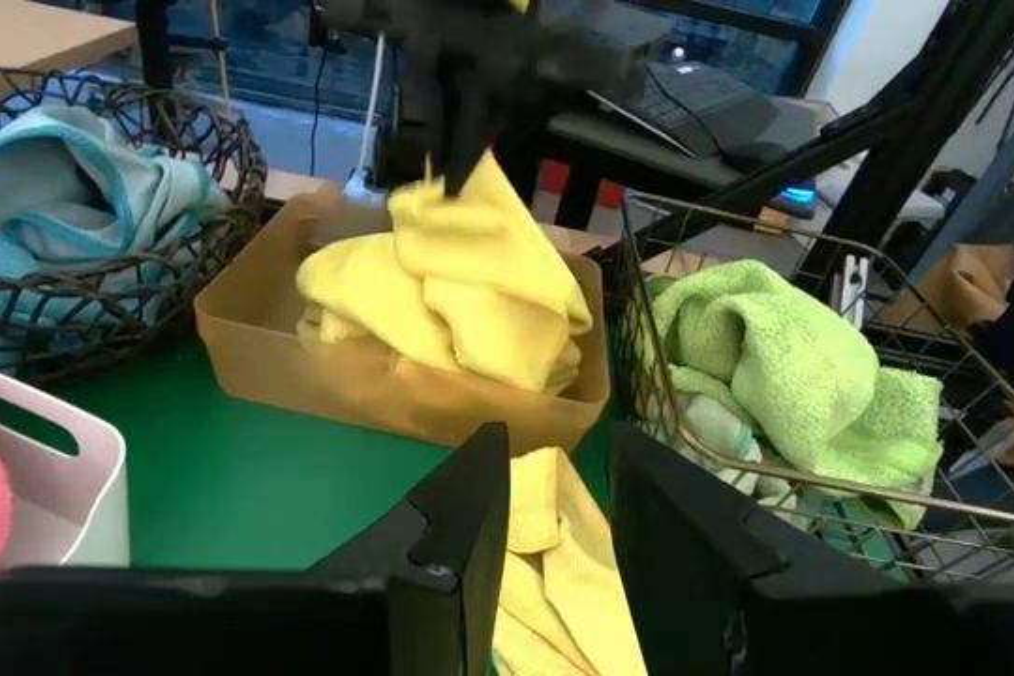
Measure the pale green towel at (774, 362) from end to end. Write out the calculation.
Actual size ≈ 19.2 cm
Edges: (650, 280), (934, 468)
Size in the image = √((934 - 650)² + (468 - 280)²) = 341 px
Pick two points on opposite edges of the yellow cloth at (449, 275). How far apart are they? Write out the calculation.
Actual size ≈ 11.9 cm
Edges: (428, 365), (476, 168)
Size in the image = √((476 - 428)² + (365 - 168)²) = 203 px
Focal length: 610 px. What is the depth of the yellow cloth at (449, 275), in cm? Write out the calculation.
Distance = focal length · actual size / size in the image = 610 · 11.9 / 203 = 35.8 cm
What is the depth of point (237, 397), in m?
0.392
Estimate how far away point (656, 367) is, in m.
0.327
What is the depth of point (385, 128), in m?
0.463
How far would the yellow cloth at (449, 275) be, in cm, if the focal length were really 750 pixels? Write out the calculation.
Distance = focal length · actual size / size in the image = 750 · 11.9 / 203 = 44.0 cm
